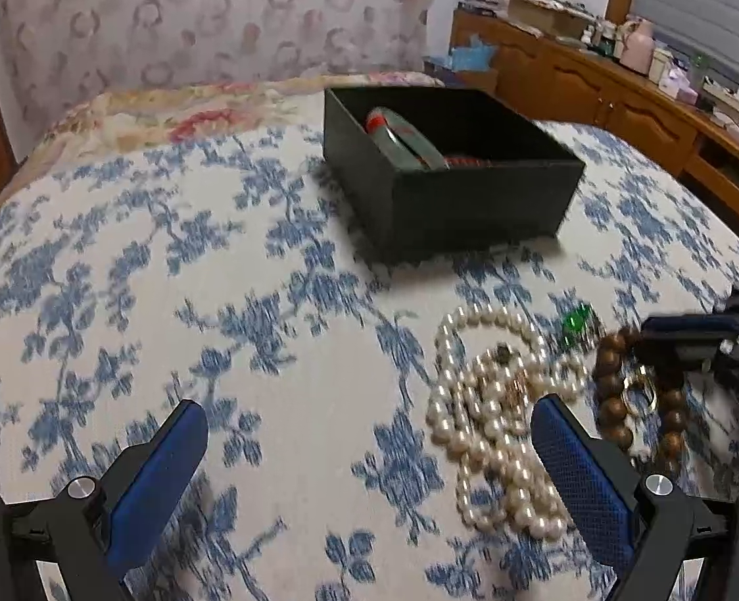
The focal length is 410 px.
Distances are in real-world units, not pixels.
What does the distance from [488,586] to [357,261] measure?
0.542ft

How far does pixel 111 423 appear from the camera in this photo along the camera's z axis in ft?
0.442

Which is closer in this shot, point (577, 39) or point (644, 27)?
point (644, 27)

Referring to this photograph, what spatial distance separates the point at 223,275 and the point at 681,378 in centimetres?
24.1

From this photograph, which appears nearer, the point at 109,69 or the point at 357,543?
the point at 357,543

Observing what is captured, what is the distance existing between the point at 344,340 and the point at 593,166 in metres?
0.324

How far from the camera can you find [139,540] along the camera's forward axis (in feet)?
0.208

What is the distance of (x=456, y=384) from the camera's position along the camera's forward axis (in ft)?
0.533

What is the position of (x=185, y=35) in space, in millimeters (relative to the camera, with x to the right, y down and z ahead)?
(-872, -1238, 1463)

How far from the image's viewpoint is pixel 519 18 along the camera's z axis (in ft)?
4.790

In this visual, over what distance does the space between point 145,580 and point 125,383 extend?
0.084 metres

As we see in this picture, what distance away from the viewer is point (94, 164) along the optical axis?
10.82 inches

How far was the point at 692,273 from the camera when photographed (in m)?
0.240

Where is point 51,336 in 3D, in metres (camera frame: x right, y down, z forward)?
(-0.161, 0.020, 0.158)

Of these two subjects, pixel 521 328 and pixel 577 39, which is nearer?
pixel 521 328

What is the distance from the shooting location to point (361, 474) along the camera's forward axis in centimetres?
13.5

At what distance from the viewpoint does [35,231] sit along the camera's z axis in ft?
0.696
